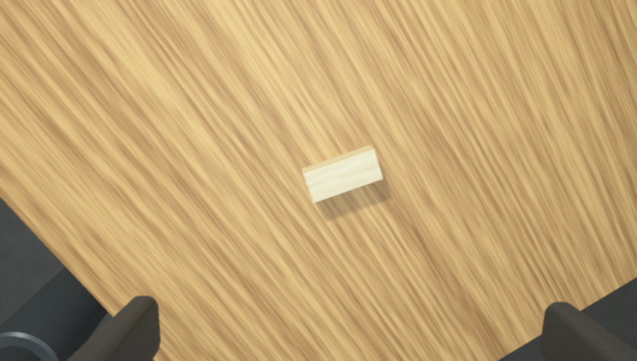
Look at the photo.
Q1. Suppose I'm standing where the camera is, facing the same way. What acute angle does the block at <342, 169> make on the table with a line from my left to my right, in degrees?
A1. roughly 18 deg

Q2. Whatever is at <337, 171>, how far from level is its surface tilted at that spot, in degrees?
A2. roughly 0 deg

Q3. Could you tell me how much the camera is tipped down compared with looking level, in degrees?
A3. roughly 74 deg

